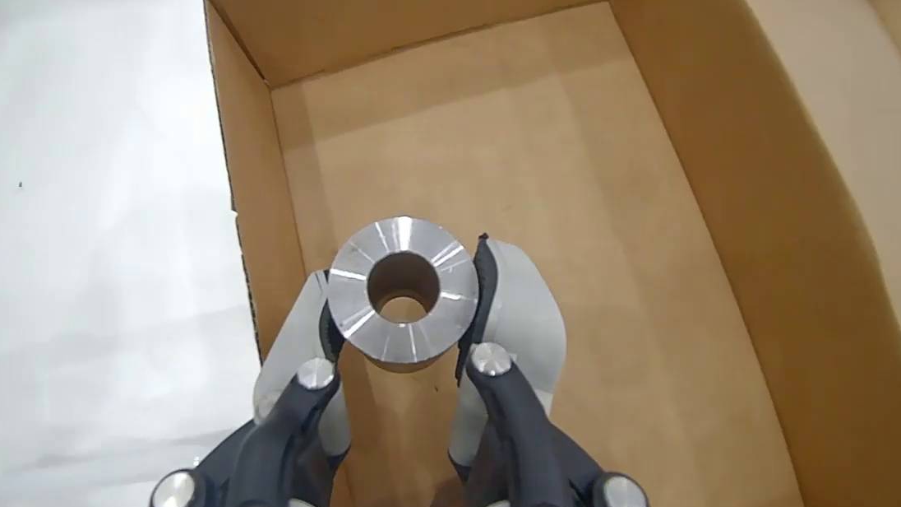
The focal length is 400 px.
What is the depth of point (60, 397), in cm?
20.3
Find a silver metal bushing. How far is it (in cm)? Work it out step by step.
Position in the image: (435, 257)
Endpoints: (342, 245), (461, 335)
Size in the image = √((461 − 342)² + (335 − 245)²) = 149 px
Actual size ≈ 4.1 cm
Distance from the camera = focal length × actual size ÷ size in the image = 400 × 4.1 ÷ 149 = 11.0 cm
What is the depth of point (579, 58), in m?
0.208
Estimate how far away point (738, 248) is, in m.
0.171
